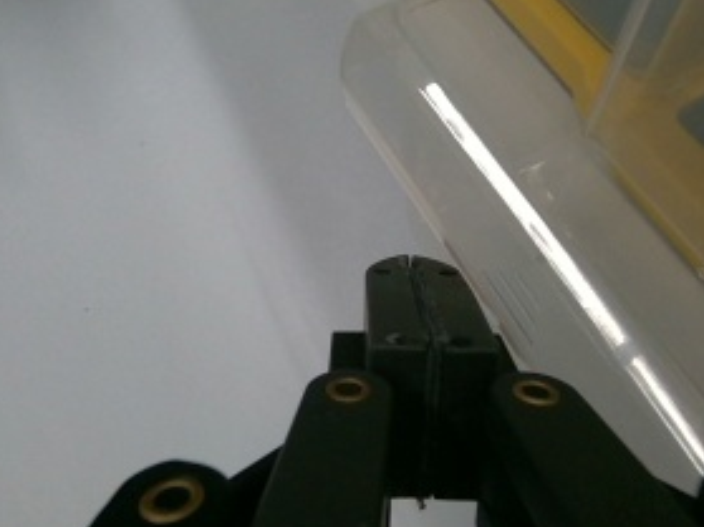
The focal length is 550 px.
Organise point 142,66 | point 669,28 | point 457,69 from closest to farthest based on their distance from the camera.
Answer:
point 669,28 → point 457,69 → point 142,66

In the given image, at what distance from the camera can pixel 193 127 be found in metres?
0.237

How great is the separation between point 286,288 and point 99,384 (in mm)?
73

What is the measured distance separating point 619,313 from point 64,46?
0.912ft

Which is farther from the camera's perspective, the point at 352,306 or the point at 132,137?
the point at 132,137

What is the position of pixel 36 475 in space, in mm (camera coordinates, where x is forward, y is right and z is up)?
(183, -105, -71)

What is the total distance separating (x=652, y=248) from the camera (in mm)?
186

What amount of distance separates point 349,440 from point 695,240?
15.9 cm

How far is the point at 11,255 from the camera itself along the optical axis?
0.728ft

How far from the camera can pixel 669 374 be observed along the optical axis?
16.9 cm

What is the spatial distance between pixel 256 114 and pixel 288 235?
62 millimetres

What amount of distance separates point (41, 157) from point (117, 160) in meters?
0.038

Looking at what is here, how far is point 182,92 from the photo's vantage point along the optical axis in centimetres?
24.7

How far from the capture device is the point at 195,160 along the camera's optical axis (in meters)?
0.229

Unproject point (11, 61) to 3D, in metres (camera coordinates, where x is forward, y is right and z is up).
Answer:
(0.272, -0.170, 0.101)

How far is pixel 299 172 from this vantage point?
21.9 cm

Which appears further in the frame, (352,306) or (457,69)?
(457,69)

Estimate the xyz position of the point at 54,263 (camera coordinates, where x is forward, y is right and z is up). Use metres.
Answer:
(0.217, -0.118, 0.000)

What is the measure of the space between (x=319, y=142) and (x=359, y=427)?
0.559 ft

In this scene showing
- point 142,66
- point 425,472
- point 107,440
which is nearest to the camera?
point 425,472

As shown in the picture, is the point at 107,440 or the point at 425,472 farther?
the point at 107,440

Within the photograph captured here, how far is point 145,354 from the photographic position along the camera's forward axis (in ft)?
0.641

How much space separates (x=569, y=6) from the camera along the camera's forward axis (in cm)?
20.2
